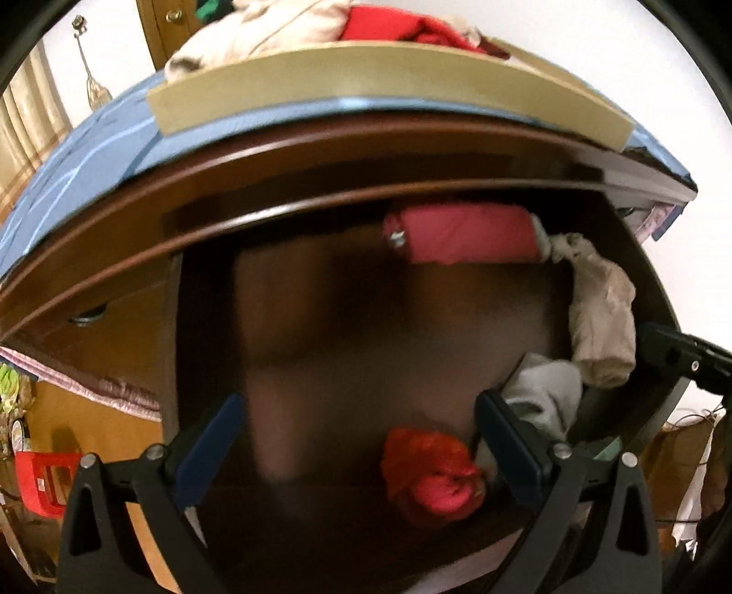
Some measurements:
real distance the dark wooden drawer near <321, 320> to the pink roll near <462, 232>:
13.7 centimetres
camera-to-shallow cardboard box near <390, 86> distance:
9.9 centimetres
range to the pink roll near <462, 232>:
21.7 centimetres
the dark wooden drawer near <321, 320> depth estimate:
21.9 centimetres
